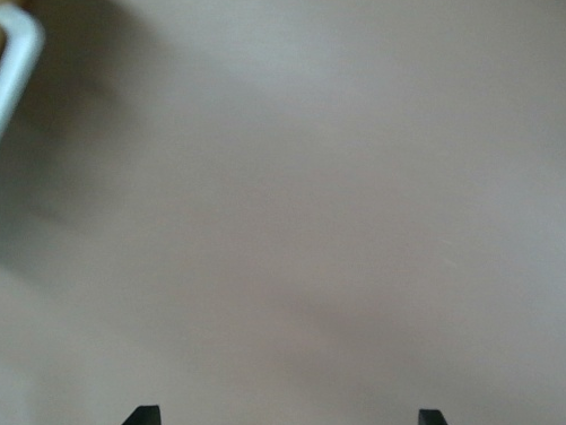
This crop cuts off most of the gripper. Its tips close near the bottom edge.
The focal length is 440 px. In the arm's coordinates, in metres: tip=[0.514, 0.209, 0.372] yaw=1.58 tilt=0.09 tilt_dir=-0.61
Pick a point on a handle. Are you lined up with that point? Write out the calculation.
Handle: pixel (3, 89)
Spot straight below the gripper: (326, 250)
Offset right in the picture ≈ -0.273 m
Offset up in the picture ≈ 0.167 m
Picture right, in the arm's axes = (cos(yaw), sin(yaw)) = (cos(1.58), sin(1.58)) = (-0.009, 1.000)
Picture up, in the arm's axes = (-sin(yaw), cos(yaw)) = (-1.000, -0.009)
Move = offset right × picture right + offset up × picture up = -0.273 × (-0.009, 1.000) + 0.167 × (-1.000, -0.009) = (-0.165, -0.275) m
Goal = tip + move = (0.514, 0.209) + (-0.165, -0.275) = (0.349, -0.066) m
Distance to move = √((-0.165)² + (-0.275)²) = 0.321 m
Lined up (within 0.02 m)? 0.321 ≥ 0.02, so no
